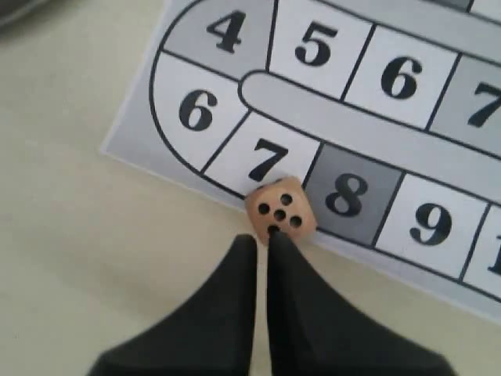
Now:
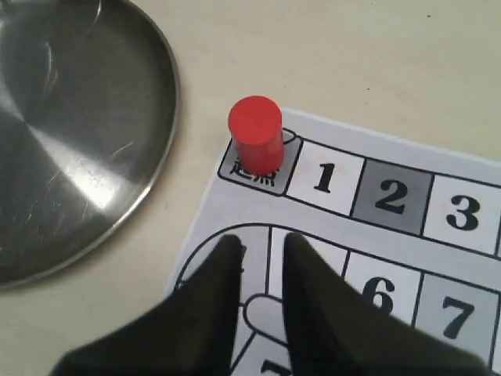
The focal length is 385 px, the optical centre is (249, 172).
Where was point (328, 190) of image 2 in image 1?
out of view
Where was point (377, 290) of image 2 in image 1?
[401, 71]
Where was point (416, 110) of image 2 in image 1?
out of view
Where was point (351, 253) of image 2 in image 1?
[377, 28]
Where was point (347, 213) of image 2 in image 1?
out of view
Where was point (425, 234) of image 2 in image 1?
[473, 9]
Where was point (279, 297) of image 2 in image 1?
[282, 75]
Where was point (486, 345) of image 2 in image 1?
out of view
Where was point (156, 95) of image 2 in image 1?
out of view
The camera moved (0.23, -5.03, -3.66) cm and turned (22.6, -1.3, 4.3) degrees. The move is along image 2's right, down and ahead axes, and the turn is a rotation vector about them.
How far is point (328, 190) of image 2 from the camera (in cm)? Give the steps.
Same point in image 1: out of view, so can't triangulate
Estimated depth ≈ 27.3 cm
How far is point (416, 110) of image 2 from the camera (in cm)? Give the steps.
Same point in image 1: out of view, so can't triangulate
Estimated depth ≈ 28.8 cm
